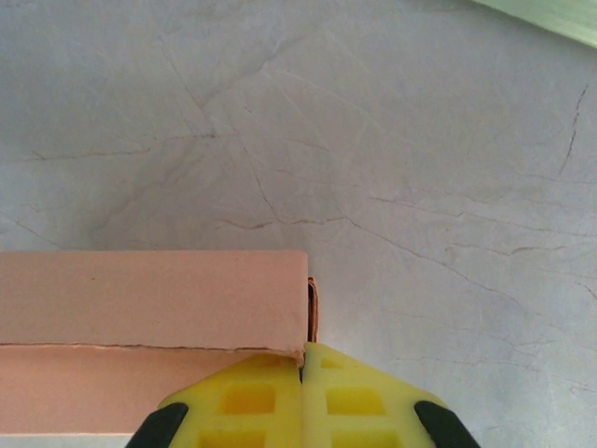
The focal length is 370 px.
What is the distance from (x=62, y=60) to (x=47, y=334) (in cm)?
17.0

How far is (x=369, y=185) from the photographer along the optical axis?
0.634 ft

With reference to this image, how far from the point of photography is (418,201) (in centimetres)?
19.3

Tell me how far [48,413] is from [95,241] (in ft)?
0.391

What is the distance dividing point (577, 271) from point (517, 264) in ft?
0.105

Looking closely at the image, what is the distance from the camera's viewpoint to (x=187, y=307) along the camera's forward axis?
0.296 ft

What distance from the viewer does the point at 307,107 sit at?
0.191 meters

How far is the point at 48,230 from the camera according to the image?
20.4 cm

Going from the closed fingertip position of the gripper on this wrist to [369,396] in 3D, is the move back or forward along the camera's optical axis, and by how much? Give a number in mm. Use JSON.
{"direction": "back", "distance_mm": 23}

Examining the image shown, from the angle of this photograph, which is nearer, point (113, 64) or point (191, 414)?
point (191, 414)

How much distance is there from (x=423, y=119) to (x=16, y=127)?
0.219 metres

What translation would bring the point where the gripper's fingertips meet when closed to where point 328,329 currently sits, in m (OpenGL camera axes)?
(0.018, -0.022, -0.109)

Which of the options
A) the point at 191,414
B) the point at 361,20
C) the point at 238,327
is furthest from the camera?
the point at 361,20

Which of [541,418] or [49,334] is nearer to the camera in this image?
[49,334]

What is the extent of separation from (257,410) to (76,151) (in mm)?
186

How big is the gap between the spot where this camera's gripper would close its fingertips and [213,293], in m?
0.028

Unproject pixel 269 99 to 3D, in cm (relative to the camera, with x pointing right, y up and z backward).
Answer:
(-1.3, 6.6, -19.1)

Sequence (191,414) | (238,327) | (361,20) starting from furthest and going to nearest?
(361,20) > (238,327) > (191,414)

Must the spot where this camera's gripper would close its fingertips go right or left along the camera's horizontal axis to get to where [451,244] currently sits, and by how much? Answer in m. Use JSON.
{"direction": "right", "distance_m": 0.082}

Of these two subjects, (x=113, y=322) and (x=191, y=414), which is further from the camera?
(x=113, y=322)

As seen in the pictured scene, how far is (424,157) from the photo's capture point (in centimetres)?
19.0

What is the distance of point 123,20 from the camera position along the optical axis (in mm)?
191

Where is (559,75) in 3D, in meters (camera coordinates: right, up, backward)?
(0.134, 0.076, -0.183)

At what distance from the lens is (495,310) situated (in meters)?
0.197

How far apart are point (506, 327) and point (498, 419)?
5.3 cm

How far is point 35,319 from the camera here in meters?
0.090

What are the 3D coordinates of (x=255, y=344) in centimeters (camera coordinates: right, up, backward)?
(-0.9, -2.7, -8.2)
